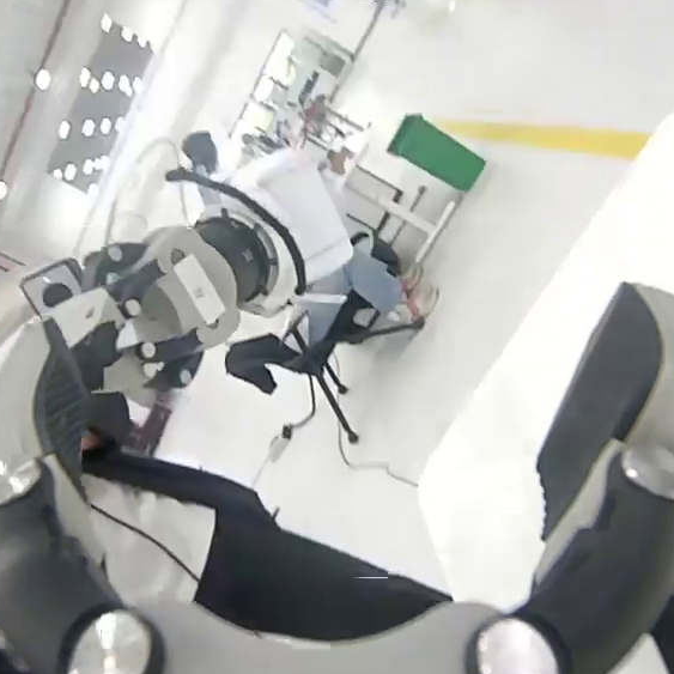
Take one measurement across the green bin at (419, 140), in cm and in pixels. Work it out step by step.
Actual size ≈ 50.6 cm
Edge pixels: (398, 130), (478, 175)
Size in pixels = √((478 − 398)² + (175 − 130)²) = 92 px
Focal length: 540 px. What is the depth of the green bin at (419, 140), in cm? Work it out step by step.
Distance = focal length × actual size / size in pixels = 540 × 50.6 / 92 = 297.0 cm
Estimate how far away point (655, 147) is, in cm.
61.4
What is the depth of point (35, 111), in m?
7.960
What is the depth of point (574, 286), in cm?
62.6
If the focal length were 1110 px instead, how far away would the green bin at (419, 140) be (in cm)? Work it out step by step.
Distance = focal length × actual size / size in pixels = 1110 × 50.6 / 92 = 610.5 cm
